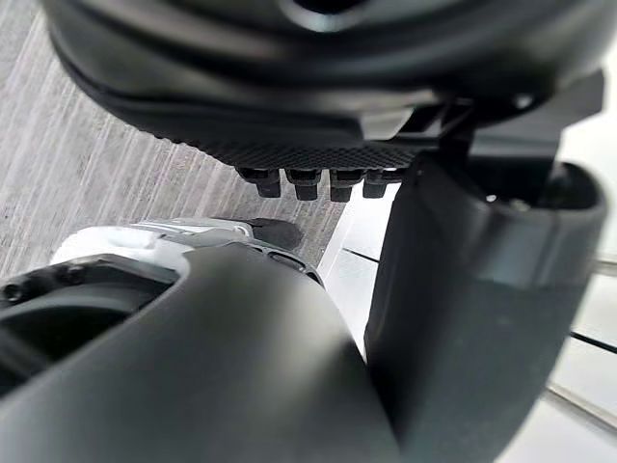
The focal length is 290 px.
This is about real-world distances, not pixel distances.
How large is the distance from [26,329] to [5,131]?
658 mm

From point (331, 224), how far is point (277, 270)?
0.526 meters

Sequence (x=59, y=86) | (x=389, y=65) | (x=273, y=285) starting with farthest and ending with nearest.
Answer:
(x=59, y=86) → (x=273, y=285) → (x=389, y=65)

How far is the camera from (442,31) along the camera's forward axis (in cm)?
3.9

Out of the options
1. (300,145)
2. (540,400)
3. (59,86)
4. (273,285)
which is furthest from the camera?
(59,86)

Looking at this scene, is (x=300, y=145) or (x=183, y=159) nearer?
(x=300, y=145)

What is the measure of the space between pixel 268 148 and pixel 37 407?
69mm

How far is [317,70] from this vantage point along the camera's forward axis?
0.045m

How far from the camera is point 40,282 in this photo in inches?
4.57

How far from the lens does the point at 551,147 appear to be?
4.6 cm

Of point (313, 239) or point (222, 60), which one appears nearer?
point (222, 60)

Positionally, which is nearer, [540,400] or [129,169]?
[540,400]

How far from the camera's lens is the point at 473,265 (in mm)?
44

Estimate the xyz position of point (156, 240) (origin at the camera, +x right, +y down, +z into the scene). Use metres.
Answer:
(-0.096, -0.003, 0.167)

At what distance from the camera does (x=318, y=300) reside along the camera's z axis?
0.329 feet

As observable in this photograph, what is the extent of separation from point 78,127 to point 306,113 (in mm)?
657

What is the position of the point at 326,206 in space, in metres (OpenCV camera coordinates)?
(0.012, -0.085, 0.628)

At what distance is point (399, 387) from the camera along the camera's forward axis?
6.2cm

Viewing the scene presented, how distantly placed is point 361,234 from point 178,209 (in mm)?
358

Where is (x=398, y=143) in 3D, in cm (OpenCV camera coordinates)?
(1.8, -2.4, 6.7)

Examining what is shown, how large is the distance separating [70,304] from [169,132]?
0.070 m

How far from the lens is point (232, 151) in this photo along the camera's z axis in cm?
8.0

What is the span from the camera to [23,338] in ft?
0.257
